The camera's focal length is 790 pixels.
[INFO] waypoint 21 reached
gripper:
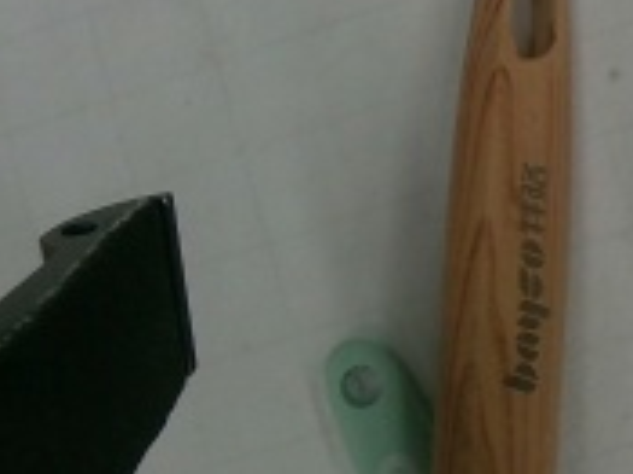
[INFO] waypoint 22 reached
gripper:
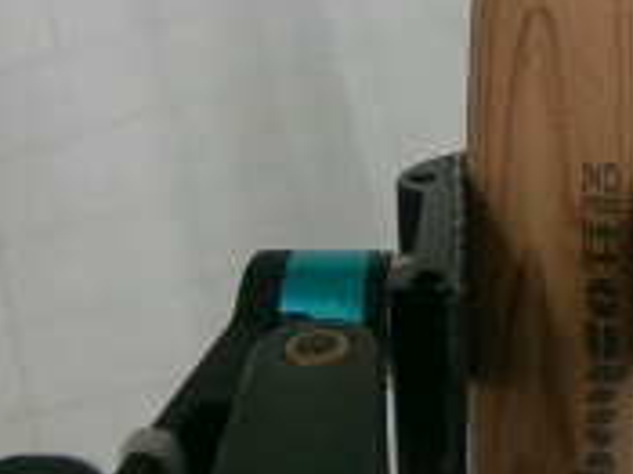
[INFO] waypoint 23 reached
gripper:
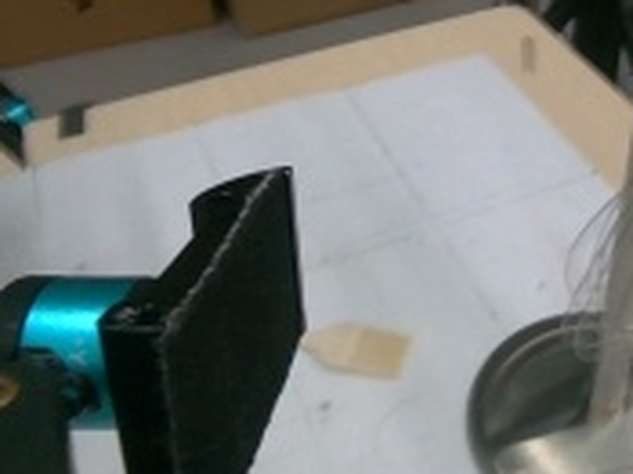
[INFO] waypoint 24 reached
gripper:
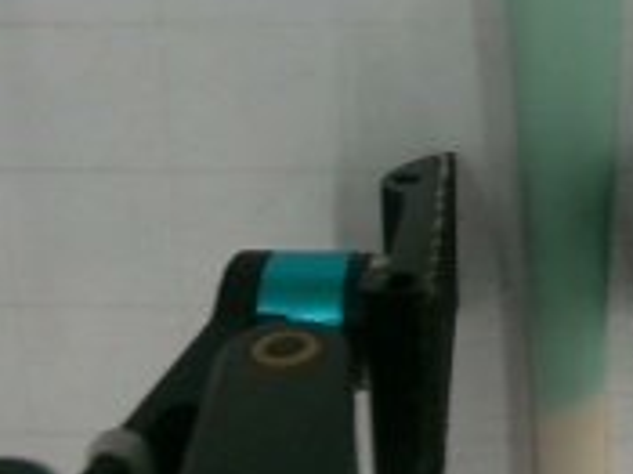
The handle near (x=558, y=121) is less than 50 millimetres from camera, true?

no

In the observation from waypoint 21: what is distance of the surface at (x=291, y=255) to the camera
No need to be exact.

roughly 159 millimetres

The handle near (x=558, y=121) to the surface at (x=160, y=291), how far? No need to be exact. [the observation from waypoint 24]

roughly 58 millimetres

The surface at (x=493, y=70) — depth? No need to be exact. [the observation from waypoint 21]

roughly 134 millimetres

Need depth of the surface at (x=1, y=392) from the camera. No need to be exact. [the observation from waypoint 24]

roughly 122 millimetres

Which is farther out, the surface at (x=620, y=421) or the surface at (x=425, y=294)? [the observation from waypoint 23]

the surface at (x=425, y=294)

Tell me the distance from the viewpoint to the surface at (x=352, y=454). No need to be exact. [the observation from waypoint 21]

roughly 151 millimetres

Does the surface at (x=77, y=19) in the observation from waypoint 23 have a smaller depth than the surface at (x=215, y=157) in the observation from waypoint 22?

no

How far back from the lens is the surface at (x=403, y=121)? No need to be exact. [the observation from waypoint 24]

roughly 101 millimetres

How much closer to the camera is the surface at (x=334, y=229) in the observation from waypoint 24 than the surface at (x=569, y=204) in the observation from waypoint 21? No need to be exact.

38 millimetres

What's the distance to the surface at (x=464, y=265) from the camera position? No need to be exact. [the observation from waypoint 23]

roughly 513 millimetres

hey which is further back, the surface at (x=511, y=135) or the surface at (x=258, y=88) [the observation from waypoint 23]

the surface at (x=258, y=88)

